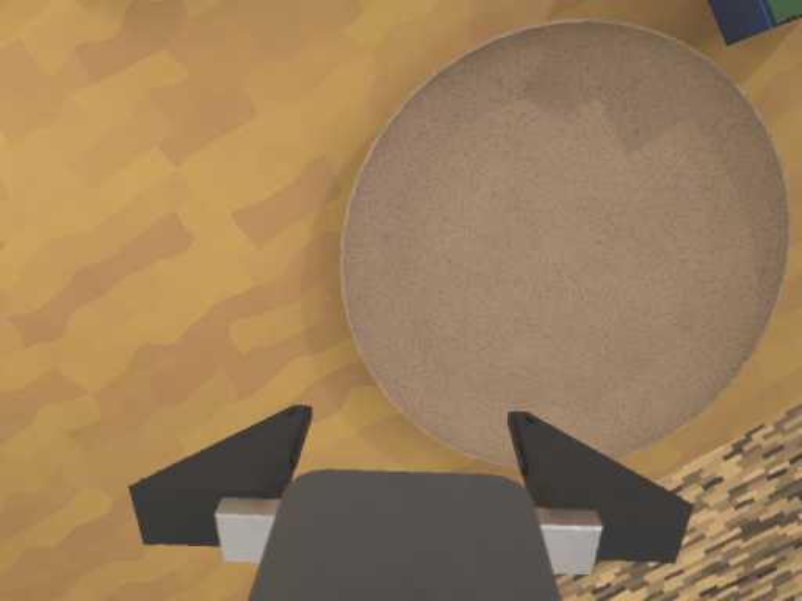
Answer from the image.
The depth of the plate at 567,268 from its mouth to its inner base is 2 cm.
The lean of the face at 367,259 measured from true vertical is 61 deg.
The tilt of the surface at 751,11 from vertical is 0 deg.
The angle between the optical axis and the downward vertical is 14 deg.
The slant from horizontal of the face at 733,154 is 30 deg.
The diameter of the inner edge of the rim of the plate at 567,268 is 25 cm.
